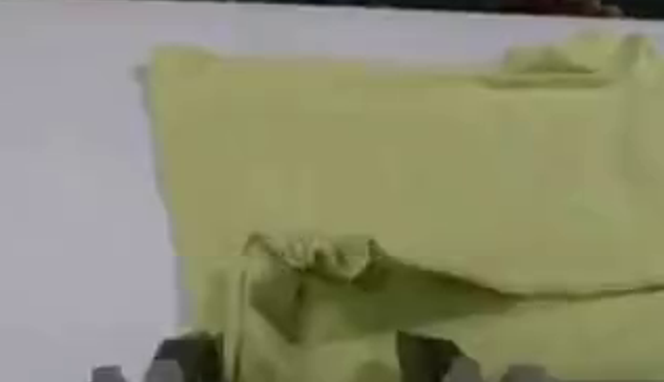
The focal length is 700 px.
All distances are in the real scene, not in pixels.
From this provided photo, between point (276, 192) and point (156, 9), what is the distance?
0.282 metres

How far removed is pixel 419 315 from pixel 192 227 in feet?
0.332

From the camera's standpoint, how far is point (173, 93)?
40.5cm

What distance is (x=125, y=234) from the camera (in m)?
0.284

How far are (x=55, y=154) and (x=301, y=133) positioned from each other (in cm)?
13.2

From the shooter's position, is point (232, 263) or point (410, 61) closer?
point (232, 263)

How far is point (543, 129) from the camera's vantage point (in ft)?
1.441

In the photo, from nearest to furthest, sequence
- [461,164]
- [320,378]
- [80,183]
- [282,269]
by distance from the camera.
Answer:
[320,378], [282,269], [80,183], [461,164]

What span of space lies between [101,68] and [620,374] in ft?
1.094

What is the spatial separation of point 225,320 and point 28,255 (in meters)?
0.086

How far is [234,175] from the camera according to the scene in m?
0.338

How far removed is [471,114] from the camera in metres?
0.440

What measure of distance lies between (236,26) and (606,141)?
0.278 meters

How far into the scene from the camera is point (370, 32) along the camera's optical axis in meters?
0.566

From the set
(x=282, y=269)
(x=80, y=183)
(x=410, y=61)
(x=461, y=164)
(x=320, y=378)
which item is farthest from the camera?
(x=410, y=61)

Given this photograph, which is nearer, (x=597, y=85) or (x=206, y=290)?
(x=206, y=290)

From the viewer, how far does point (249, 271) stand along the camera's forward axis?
0.830 ft

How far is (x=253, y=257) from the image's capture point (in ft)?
0.852

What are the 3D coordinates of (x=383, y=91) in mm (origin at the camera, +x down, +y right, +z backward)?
(-64, 32, -452)

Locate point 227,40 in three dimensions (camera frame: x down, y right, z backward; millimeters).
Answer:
(-110, -78, -504)

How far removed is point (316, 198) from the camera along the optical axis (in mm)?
330

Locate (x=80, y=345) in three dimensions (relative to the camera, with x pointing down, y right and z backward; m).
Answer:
(0.052, -0.084, -0.226)

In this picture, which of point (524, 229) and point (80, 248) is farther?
point (524, 229)
